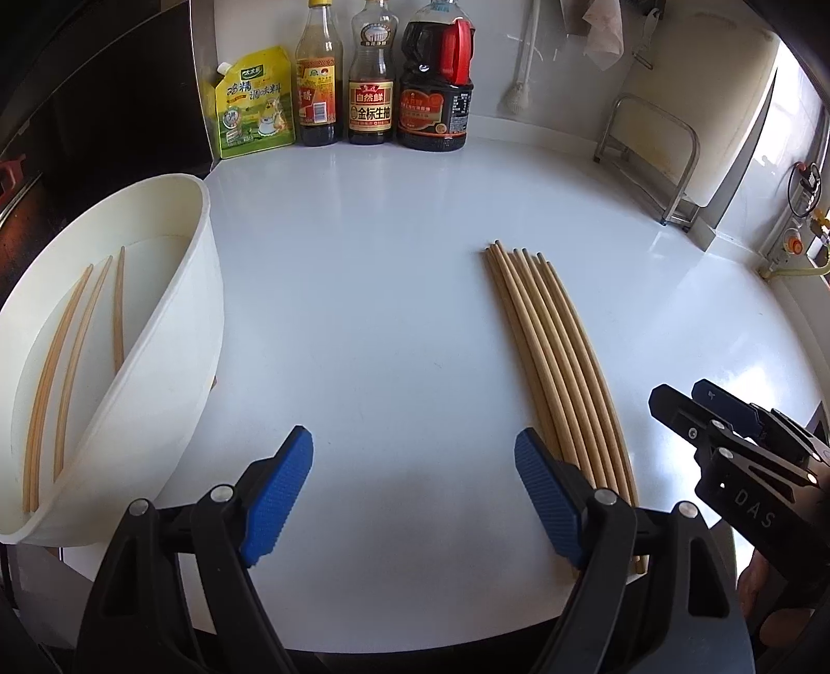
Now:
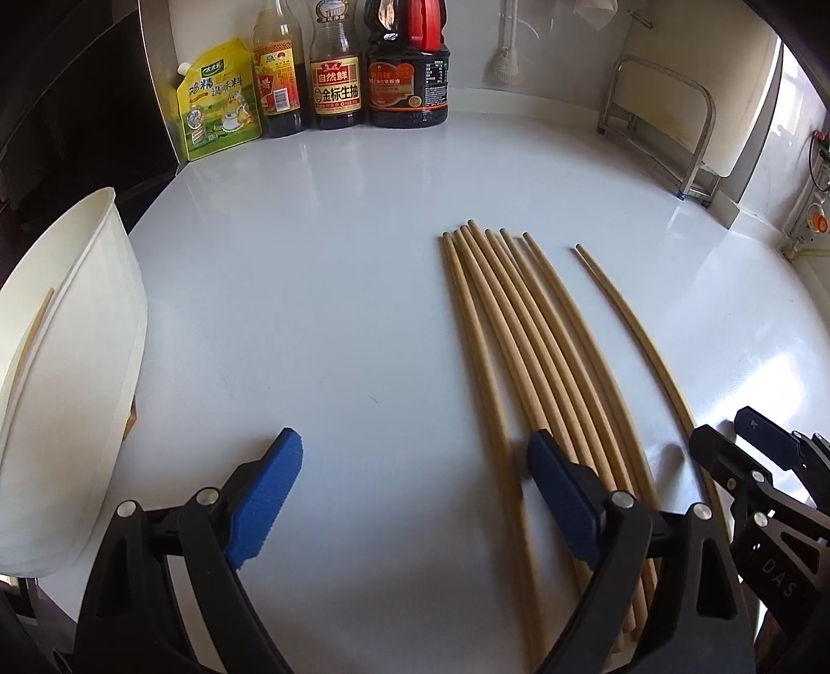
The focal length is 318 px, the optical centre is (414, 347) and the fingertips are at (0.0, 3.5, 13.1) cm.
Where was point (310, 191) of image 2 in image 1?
[341, 200]
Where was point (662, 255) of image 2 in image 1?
[642, 273]
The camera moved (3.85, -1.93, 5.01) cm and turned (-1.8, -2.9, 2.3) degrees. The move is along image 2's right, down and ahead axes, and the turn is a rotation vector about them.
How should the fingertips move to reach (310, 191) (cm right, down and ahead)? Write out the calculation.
Match in image 1: (341, 200)
Lens distortion: too large to triangulate
Depth by eye ≈ 22.8 cm
Right of the camera ≈ -8.5 cm
Down from the camera ≈ -12.8 cm
From the fingertips = (right, down, depth) - fingertips = (-8.5, -12.8, 22.8) - (0.0, 3.5, 13.1) = (-8.5, -16.3, 9.7) cm
Between the fingers? no
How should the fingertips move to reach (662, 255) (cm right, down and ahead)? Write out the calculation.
Match in image 1: (642, 273)
Lens distortion: too large to triangulate
Depth by eye ≈ 19.5 cm
Right of the camera ≈ 20.4 cm
Down from the camera ≈ -7.6 cm
From the fingertips = (right, down, depth) - fingertips = (20.4, -7.6, 19.5) - (0.0, 3.5, 13.1) = (20.4, -11.1, 6.4) cm
Between the fingers? no
